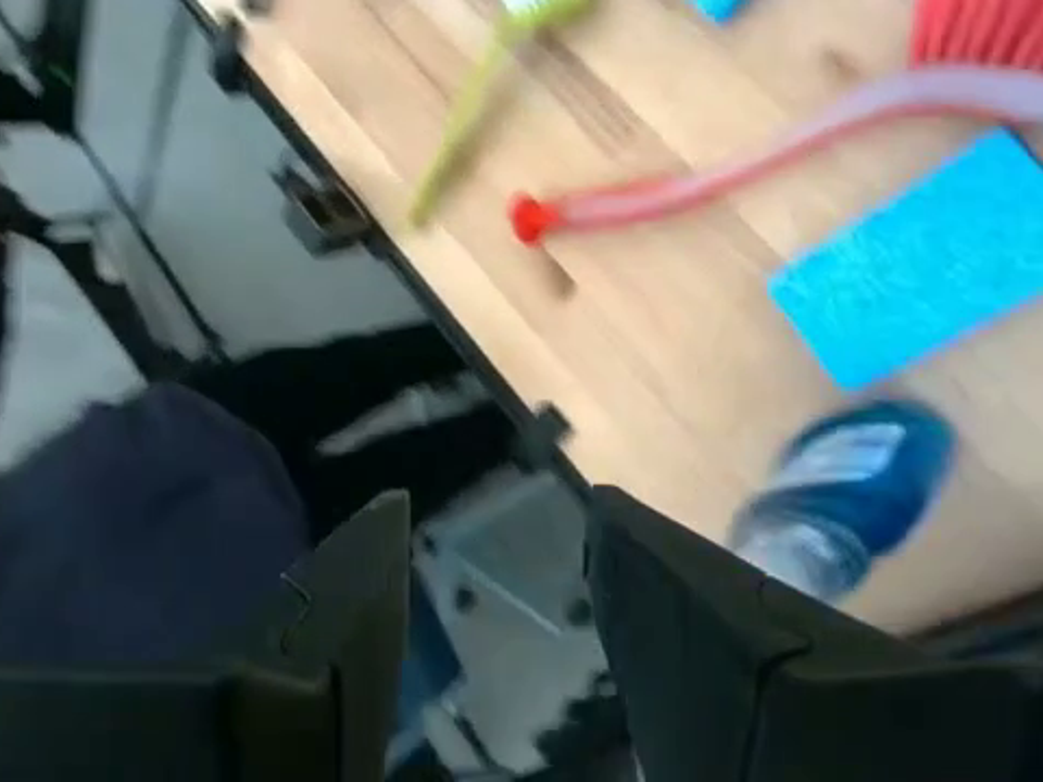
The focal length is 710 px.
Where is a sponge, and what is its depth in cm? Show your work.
Pixel: (987, 237)
Endpoints: (896, 200), (979, 324)
Span in the image = sqrt((979 - 896)**2 + (324 - 200)**2) = 149 px
True span ~ 5.9 cm
Distance from the camera = focal length * true span / span in the image = 710 * 5.9 / 149 = 28.1 cm
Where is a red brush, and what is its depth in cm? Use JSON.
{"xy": [1011, 55], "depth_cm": 24.0}
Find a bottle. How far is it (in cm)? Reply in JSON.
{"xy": [837, 511], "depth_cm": 24.8}
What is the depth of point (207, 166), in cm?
223.0
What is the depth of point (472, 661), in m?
1.948
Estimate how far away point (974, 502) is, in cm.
31.2
